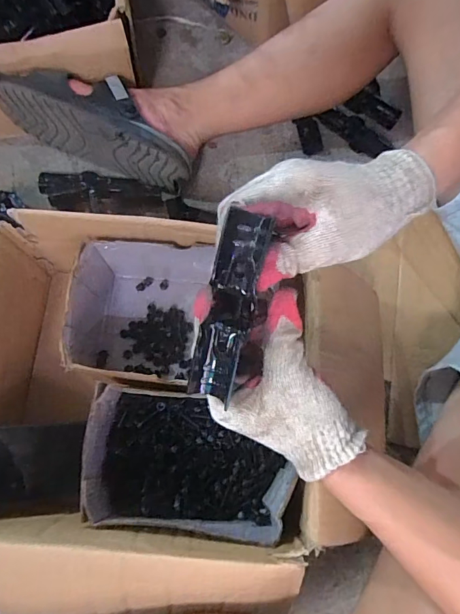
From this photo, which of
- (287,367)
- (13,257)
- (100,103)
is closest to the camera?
(287,367)

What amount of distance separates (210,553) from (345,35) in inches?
22.67

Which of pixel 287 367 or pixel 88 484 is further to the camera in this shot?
pixel 88 484

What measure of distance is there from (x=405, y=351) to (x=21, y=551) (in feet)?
1.495

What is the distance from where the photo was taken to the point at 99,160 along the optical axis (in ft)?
1.925

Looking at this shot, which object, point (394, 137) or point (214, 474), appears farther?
point (394, 137)

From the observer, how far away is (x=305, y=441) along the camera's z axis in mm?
292

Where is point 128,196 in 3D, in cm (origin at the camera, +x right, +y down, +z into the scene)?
(-13.8, -15.0, 57.6)

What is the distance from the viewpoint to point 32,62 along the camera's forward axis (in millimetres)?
515

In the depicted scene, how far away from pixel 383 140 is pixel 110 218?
0.434 meters

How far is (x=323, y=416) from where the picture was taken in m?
0.292

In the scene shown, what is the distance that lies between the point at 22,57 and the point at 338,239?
47.0cm

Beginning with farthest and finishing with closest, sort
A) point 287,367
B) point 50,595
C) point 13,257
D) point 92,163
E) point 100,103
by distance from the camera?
point 92,163, point 100,103, point 13,257, point 50,595, point 287,367

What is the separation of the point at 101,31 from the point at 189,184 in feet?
0.684

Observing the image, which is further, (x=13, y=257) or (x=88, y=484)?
(x=13, y=257)

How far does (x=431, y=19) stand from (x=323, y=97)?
5.69 inches

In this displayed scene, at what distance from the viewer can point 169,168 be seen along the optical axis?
53.7cm

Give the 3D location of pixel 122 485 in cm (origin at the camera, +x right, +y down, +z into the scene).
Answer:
(-10.7, 17.8, 42.4)

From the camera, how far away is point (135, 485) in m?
0.426

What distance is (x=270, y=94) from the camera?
55.1 centimetres

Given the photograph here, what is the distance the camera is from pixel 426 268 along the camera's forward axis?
0.563 m

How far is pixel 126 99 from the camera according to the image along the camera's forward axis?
21.25 inches

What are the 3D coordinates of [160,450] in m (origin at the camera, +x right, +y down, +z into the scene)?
(-0.073, 0.151, 0.447)
